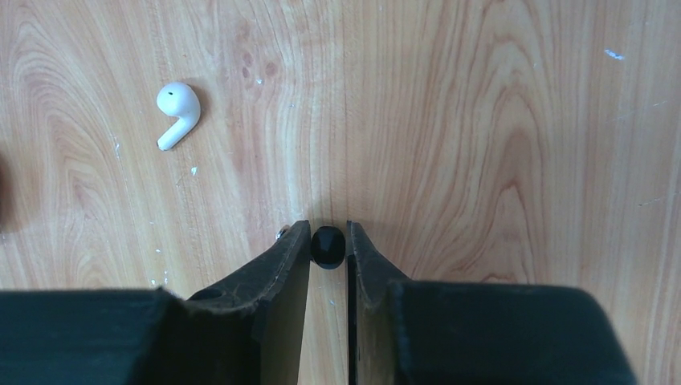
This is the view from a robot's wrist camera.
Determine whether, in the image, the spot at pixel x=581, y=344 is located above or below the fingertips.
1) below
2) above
1
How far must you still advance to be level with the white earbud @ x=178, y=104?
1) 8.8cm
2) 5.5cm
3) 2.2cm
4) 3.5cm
4
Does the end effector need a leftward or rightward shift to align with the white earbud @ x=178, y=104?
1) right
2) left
2
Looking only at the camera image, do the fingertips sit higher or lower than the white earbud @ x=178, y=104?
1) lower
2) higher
1
